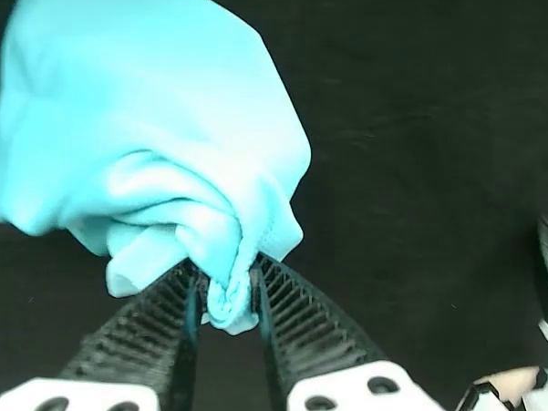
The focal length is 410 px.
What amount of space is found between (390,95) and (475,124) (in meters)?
0.05

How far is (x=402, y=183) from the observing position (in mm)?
248

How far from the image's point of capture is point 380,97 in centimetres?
23.8

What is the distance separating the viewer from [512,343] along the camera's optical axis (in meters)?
0.27

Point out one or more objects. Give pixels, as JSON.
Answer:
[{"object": "blue shirt", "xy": [149, 127]}]

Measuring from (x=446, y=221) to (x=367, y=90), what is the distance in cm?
9.3

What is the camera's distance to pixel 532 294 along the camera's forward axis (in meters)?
0.27

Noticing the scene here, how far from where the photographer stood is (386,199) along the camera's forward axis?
0.25m

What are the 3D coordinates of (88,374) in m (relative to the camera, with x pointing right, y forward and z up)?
(-0.036, 0.080, -0.033)

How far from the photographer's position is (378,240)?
0.25 meters

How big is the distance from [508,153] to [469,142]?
0.082 feet

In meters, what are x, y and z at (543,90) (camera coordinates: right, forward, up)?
(0.155, 0.242, 0.066)

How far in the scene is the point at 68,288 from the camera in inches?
10.08

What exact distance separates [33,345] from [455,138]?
0.949 feet

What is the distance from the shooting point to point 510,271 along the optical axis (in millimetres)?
261
